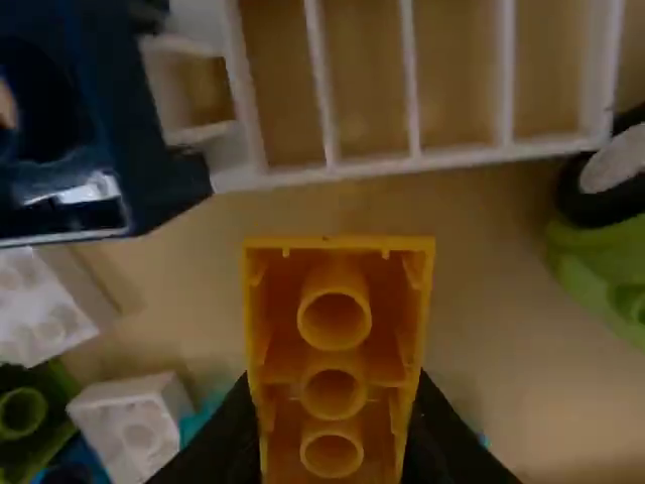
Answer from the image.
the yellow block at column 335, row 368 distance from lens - 7cm
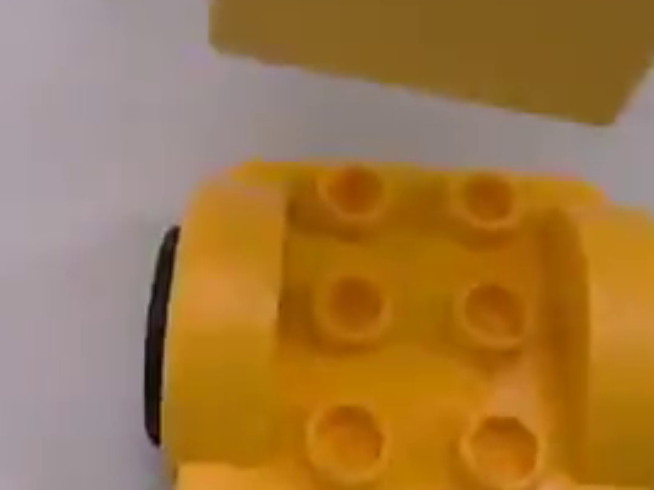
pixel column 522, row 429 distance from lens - 10cm
